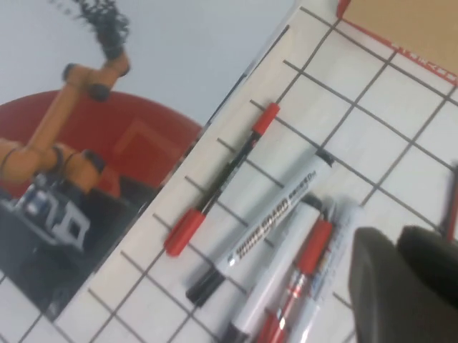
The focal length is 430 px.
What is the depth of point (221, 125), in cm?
34.5
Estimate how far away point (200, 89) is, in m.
0.316
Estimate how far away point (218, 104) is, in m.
0.311
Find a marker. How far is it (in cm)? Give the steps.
Position in the image: (187, 226)
Endpoints: (167, 253), (278, 105)
Apparent size = √((278 − 167)² + (253 − 105)²) = 185 px
Real size ≈ 14.2 cm
Depth = focal length × real size / apparent size = 430 × 14.2 / 185 = 33.0 cm
